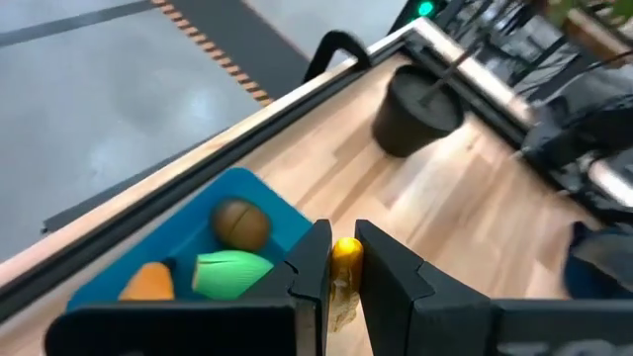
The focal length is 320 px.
Measured from the camera, the orange carrot near (146,282) is 27.0 cm away.
The brown kiwi near (242,222) is roughly 5.8 cm across.
The distance of the tupperware near (188,222) from the brown kiwi near (242,222) is about 5.2 cm.
